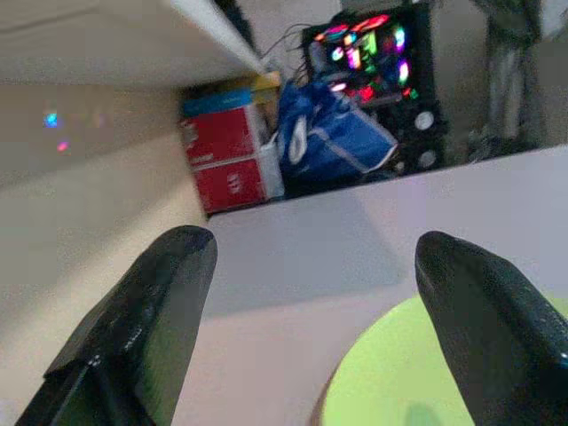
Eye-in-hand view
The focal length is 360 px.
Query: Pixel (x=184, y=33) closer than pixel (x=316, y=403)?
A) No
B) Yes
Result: A)
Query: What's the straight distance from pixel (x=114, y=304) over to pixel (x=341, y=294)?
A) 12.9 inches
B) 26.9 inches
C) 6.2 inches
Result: A)
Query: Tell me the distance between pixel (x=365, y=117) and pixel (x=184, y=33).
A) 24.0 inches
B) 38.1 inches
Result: A)
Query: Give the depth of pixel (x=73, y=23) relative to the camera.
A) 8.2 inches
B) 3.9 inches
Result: A)
